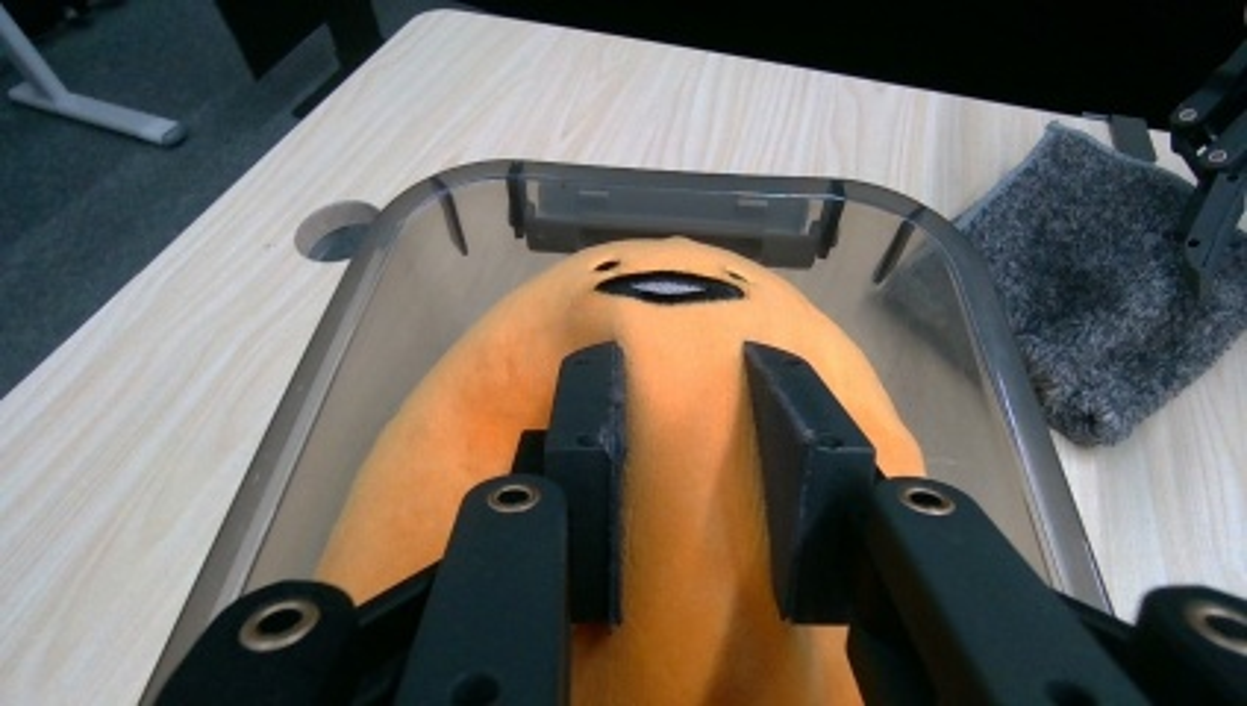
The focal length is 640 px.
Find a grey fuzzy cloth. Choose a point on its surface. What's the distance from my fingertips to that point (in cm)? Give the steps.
Where the fingertips would meet: pixel (677, 395), depth ≈ 11.4 cm
Grey fuzzy cloth: pixel (1072, 227), depth ≈ 32.5 cm
Ahead = object depth − fingertip depth = 32.5 − 11.4 = 21.1 cm
Right of the fingertips ≈ 22.0 cm
Down from the fingertips ≈ -7.2 cm
Total distance = √(ahead² + right² + down²) = √(21.1² + 22.0² + (-7.2)²) = 31.3 cm
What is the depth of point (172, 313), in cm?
32.3
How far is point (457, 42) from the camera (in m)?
0.477
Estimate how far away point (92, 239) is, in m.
1.310
